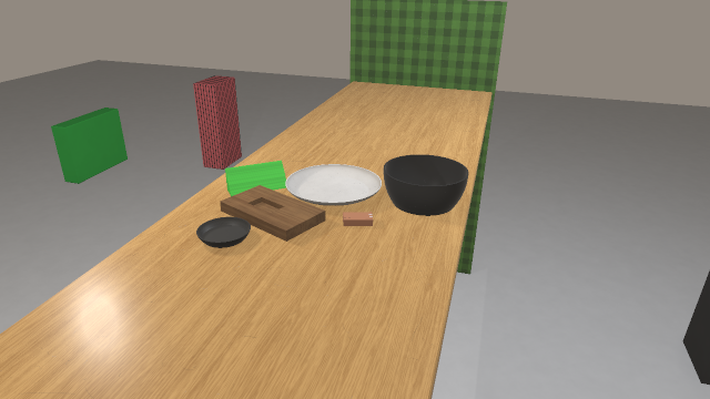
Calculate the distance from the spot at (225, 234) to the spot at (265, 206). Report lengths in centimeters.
10.2

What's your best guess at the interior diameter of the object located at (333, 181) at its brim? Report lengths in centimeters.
18.0

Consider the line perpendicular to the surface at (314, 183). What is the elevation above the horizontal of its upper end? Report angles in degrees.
88

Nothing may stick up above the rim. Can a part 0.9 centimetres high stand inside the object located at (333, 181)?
Yes

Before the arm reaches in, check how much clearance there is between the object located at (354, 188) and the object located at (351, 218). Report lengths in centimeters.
2.3

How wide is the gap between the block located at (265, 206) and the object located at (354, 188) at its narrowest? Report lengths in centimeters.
0.7

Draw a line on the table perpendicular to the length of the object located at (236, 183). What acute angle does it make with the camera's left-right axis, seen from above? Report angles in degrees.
65

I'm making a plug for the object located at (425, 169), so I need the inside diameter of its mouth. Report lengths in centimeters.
14.8

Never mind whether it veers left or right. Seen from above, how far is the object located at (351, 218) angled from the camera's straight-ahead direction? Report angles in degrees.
87

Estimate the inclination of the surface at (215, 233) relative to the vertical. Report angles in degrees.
89

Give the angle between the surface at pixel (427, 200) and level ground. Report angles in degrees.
77

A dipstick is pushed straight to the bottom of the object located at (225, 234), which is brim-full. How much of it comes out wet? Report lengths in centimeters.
1.2

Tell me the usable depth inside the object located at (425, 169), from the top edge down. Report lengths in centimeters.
5.8

